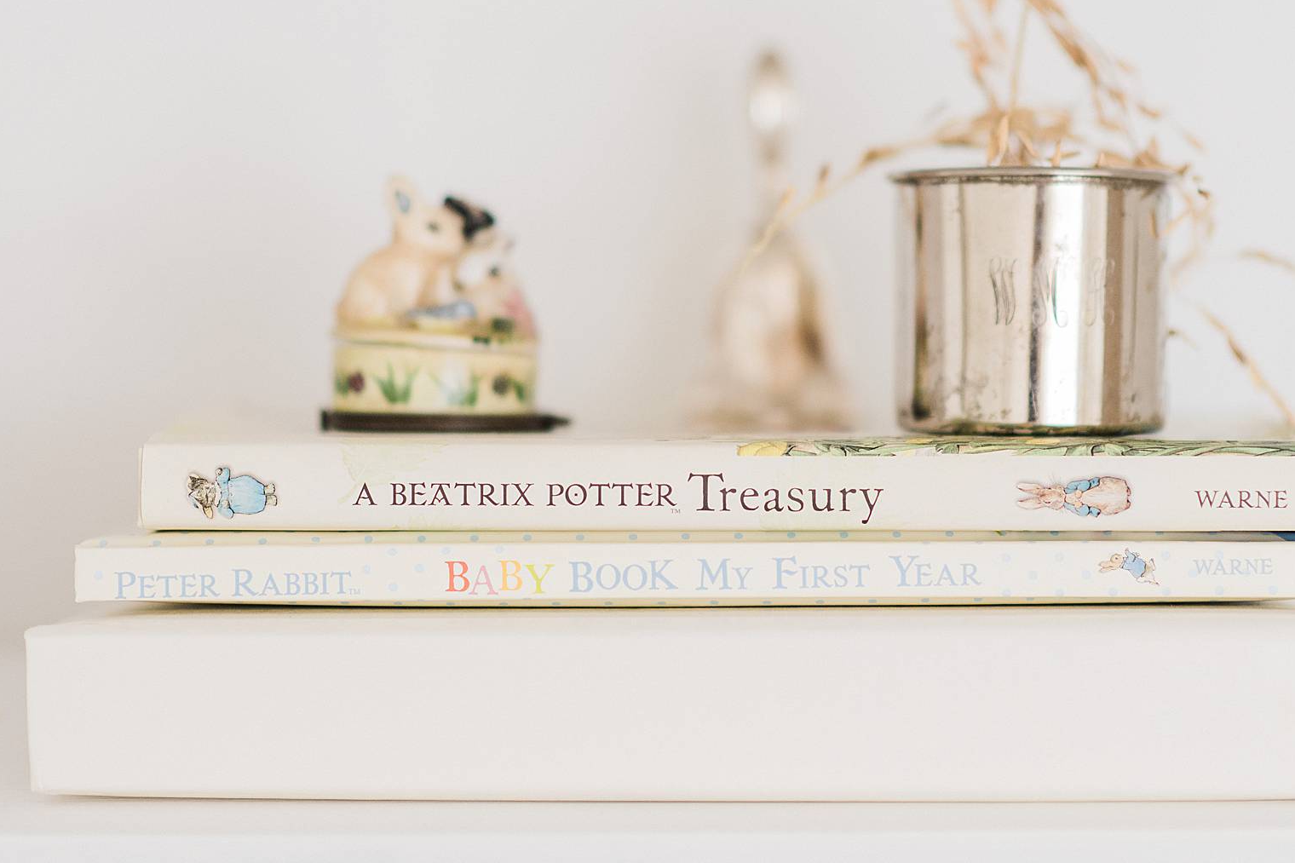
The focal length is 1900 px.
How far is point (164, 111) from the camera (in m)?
0.548
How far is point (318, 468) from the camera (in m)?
0.388
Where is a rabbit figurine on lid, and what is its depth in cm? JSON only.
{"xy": [436, 327], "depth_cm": 44.2}
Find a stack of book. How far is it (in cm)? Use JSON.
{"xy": [722, 622], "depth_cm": 37.7}
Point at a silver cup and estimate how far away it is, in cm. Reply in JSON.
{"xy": [1031, 298], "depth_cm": 41.3}
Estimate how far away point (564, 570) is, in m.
0.383
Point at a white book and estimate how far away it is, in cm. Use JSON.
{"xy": [722, 699], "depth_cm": 37.2}
